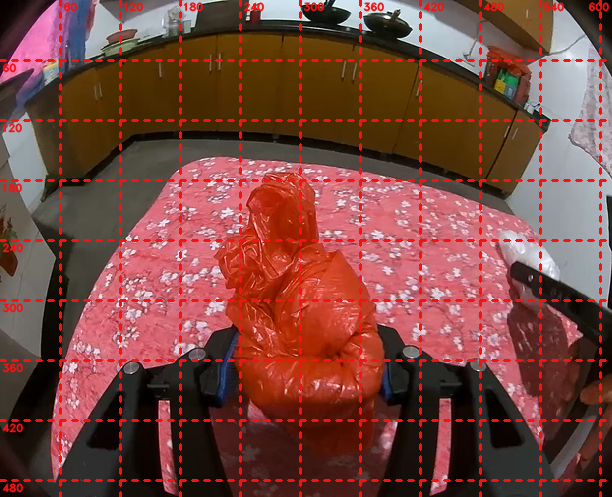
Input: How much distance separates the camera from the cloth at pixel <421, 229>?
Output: Depth: 20.5 cm.
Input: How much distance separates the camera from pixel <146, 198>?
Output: Close to 97.0 cm.
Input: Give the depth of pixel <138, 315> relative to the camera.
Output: Approximately 11.8 cm.
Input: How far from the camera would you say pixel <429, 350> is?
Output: Approximately 12.7 cm.
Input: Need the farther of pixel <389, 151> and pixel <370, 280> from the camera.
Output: My answer is pixel <389, 151>.
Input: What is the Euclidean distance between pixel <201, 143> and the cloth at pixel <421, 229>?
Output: Close to 156.2 cm.
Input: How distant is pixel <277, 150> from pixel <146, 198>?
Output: 80.4 cm or so.
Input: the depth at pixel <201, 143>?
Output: Roughly 135.5 cm.
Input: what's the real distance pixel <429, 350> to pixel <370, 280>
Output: It comes to 6.5 cm.
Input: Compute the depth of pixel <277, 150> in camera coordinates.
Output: Estimated at 134.0 cm.
